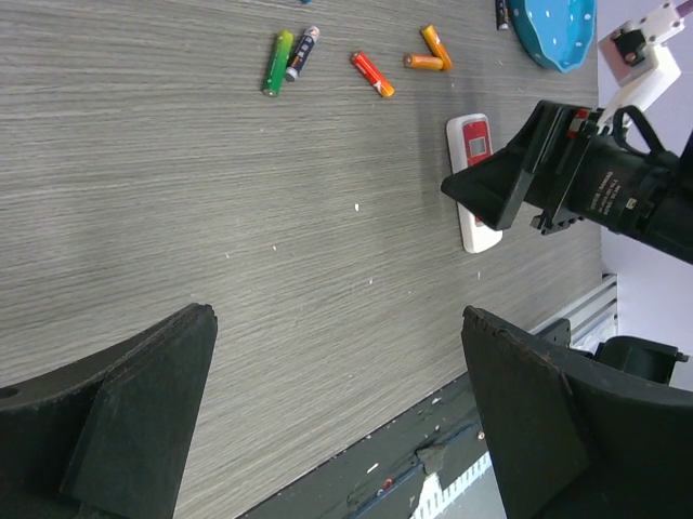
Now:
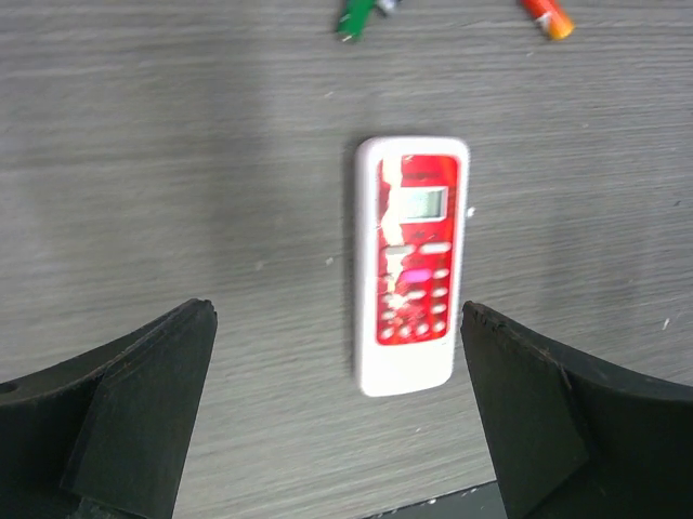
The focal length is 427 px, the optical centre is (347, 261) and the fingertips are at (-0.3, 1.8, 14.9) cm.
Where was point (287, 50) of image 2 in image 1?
[232, 101]
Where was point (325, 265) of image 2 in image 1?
[272, 251]
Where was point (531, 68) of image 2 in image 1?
[375, 114]
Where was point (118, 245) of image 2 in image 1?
[121, 247]
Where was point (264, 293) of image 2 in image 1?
[232, 277]
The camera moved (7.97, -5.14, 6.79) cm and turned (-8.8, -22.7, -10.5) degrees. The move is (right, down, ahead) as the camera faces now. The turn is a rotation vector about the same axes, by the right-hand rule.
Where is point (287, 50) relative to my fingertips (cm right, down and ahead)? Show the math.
In image 1: (232, 101)
Lens distortion: small
With the camera's turn undone = (232, 101) rotated by (8.8, 22.7, 10.5) degrees = (441, 20)
Parallax in x = 441 − 287 = 154 px
Pixels from centre = 441 − 347 = 94 px
Depth = (focal length × move right − pixels from centre × move ahead) / parallax = (427 × 7.97 − 94 × 6.79) / 154 = (3403.19 − 638.26) / 154 = 2764.93 / 154 = 18.0 cm
Right of the camera ≈ -2.5 cm
Down from the camera ≈ -9.1 cm
Offset = (right, down, depth) − fingertips = (-2.5, -9.1, 18.0) − (-0.3, 1.8, 14.9) = (-2.2, -10.9, 3.1) cm
Is that point where the fingertips would close? no
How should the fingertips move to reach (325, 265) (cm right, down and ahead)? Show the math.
In image 1: (272, 251)
Lens distortion: small
With the camera's turn undone = (272, 251) rotated by (8.8, 22.7, 10.5) degrees = (453, 186)
Parallax in x = 453 − 325 = 128 px
Pixels from centre = 453 − 347 = 106 px
Depth = (focal length × move right − pixels from centre × move ahead) / parallax = (427 × 7.97 − 106 × 6.79) / 128 = (3403.19 − 719.74) / 128 = 2683.45 / 128 = 21.0 cm
Right of the camera = (x − centre x) × depth / focal length = (325 − 347) × 21.0 / 427 = -1.1 cm
Down from the camera = (y − centre y) × depth / focal length = (265 − 261) × 21.0 / 427 = 0.2 cm
Offset = (right, down, depth) − fingertips = (-1.1, 0.2, 21.0) − (-0.3, 1.8, 14.9) = (-0.8, -1.6, 6.1) cm
Is that point where the fingertips would close? no
